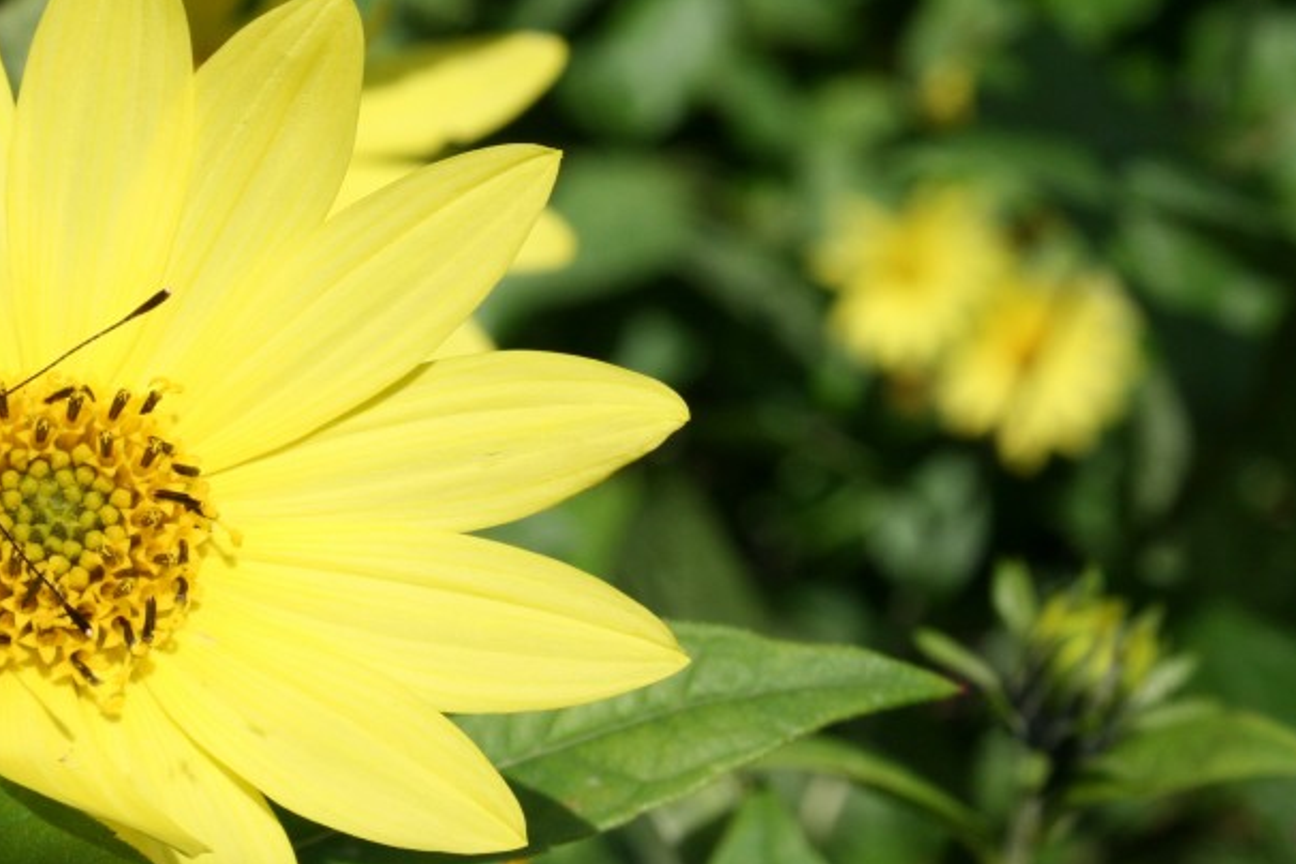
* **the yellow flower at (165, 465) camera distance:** 20.4 cm
